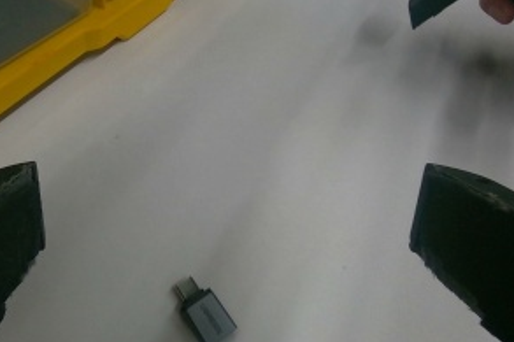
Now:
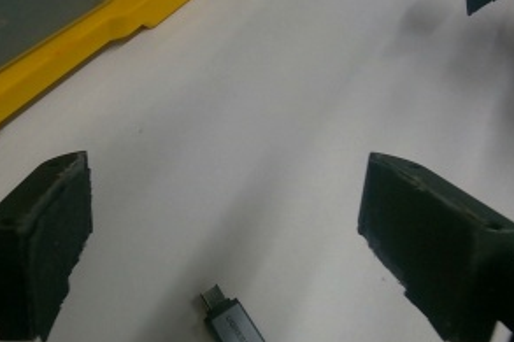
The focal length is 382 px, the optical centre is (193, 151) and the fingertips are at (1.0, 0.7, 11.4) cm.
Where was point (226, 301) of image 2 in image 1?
[199, 291]
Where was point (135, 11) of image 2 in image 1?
[110, 24]
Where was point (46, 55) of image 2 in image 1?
[24, 65]
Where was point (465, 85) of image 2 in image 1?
[414, 92]
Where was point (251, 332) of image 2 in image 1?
[224, 318]
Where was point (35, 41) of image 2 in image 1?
[14, 51]
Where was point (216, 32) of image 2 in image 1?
[188, 44]
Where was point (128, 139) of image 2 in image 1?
[105, 145]
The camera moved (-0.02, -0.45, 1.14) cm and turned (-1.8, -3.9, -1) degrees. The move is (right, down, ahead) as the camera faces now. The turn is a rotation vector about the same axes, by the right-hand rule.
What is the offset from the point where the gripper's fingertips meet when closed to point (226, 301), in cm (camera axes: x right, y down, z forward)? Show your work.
In image 1: (199, 291)
Lens distortion: small
With the camera's turn undone = (199, 291) rotated by (1.8, 3.9, 1) degrees = (223, 278)
Disparity in y = 278 - 301 = -23 px
Pixels from centre = 278 - 151 = 127 px
Depth = (focal length × move down - pixels from centre × move ahead) / disparity = (382 × (-0.45) - 127 × 1.14) / (-23) = (-171.9 - 144.78) / (-23) = -316.68 / (-23) = 13.8 cm
Right of the camera = (x - centre x) × depth / focal length = (226 - 193) × 13.8 / 382 = 1.2 cm
Down from the camera = (y - centre y) × depth / focal length = (301 - 151) × 13.8 / 382 = 5.4 cm
From the fingertips = (right, down, depth) - fingertips = (1.2, 5.4, 13.8) - (1.0, 0.7, 11.4) = (0.2, 4.7, 2.4) cm
Between the fingers? no
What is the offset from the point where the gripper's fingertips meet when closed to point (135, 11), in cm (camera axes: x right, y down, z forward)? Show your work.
In image 1: (110, 24)
Lens distortion: small
With the camera's turn undone = (110, 24) rotated by (1.8, 3.9, 1) degrees = (138, 11)
Disparity in x = 138 - 135 = 3 px, too small to triangulate
Depth by eye ≈ 21.0 cm
Right of the camera = (x - centre x) × depth / focal length = (135 - 193) × 21.0 / 382 = -3.2 cm
Down from the camera = (y - centre y) × depth / focal length = (11 - 151) × 21.0 / 382 = -7.7 cm
From the fingertips = (right, down, depth) - fingertips = (-3.2, -7.7, 21.0) - (1.0, 0.7, 11.4) = (-4.2, -8.4, 9.6) cm
Between the fingers? no
